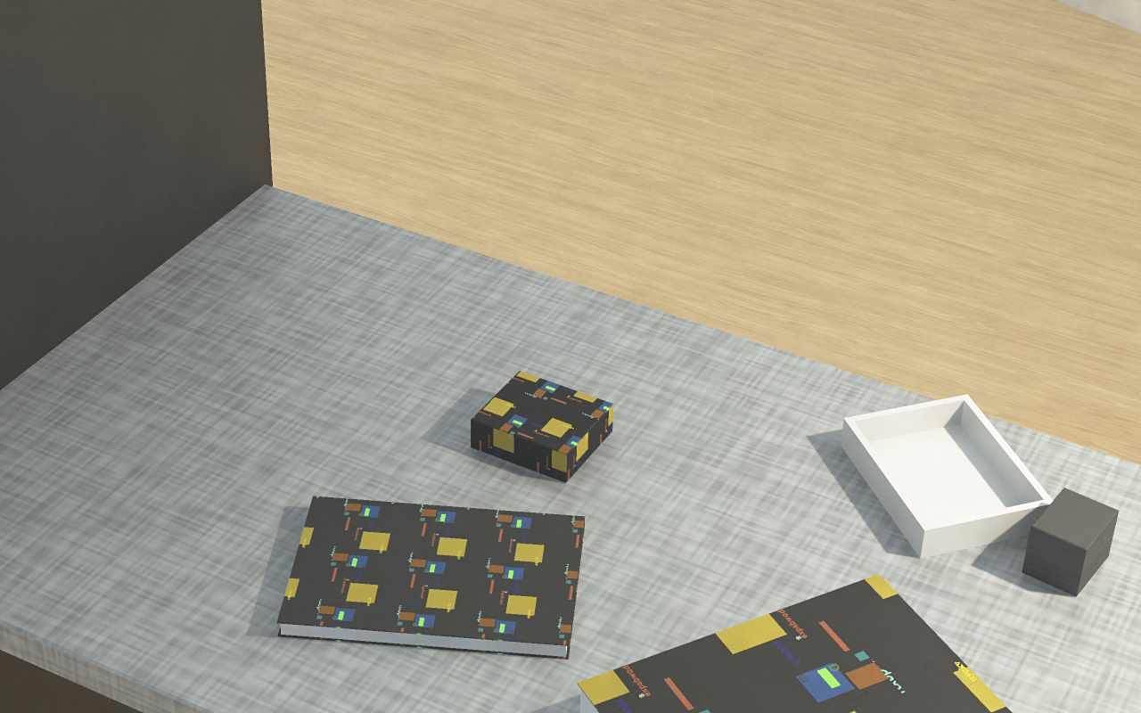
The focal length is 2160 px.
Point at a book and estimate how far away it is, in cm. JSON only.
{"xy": [435, 577], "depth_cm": 151.7}
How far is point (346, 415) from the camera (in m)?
1.688
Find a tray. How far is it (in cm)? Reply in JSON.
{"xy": [944, 475], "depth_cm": 164.2}
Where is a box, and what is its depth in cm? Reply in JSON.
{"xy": [542, 426], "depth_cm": 163.7}
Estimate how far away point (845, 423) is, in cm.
165.8
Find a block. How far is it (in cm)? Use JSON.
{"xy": [1070, 541], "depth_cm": 151.9}
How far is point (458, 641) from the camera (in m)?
1.474
